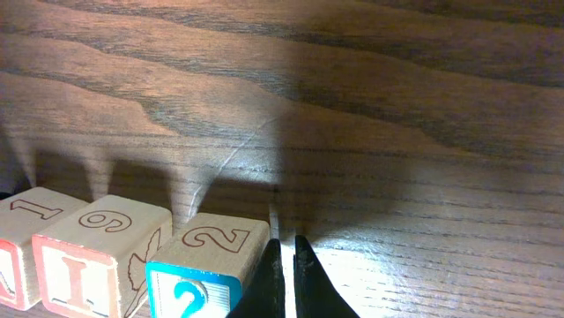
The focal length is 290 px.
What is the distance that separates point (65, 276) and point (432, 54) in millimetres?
128

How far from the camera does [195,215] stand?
10.9 cm

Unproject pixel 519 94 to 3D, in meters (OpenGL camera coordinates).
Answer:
(0.064, 0.017, -0.075)

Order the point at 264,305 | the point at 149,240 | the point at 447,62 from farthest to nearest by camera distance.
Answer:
the point at 149,240 > the point at 447,62 > the point at 264,305

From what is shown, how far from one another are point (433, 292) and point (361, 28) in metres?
0.089

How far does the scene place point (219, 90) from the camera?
3.65 inches

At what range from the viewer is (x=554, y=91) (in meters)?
0.073

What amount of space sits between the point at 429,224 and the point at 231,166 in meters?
0.068

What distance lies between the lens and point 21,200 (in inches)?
4.45

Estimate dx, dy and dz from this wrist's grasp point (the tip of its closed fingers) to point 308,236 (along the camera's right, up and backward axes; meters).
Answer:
(0.011, 0.007, -0.006)

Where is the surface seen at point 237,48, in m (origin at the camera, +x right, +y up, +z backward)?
(-0.013, 0.034, -0.088)

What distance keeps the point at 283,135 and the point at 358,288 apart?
0.202ft

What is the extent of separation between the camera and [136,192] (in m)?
0.112

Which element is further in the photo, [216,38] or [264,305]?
[216,38]

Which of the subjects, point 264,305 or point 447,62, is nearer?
point 264,305

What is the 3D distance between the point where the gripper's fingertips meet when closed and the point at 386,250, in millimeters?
37

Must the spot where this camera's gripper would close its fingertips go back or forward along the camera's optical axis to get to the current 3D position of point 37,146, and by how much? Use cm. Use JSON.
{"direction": "forward", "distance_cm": 2.1}

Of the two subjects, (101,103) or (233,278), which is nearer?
(233,278)

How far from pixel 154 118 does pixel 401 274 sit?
101 millimetres

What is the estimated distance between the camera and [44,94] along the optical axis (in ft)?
0.355

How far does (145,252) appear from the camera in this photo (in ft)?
0.314

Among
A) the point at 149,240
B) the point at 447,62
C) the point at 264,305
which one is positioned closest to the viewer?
the point at 264,305

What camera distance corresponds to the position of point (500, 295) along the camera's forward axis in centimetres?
9.2

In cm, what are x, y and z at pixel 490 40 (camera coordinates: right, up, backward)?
(5.5, 3.0, -7.3)

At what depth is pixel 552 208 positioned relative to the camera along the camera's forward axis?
81 millimetres

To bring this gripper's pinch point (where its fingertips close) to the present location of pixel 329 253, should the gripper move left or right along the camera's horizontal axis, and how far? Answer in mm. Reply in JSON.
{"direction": "right", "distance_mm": 18}
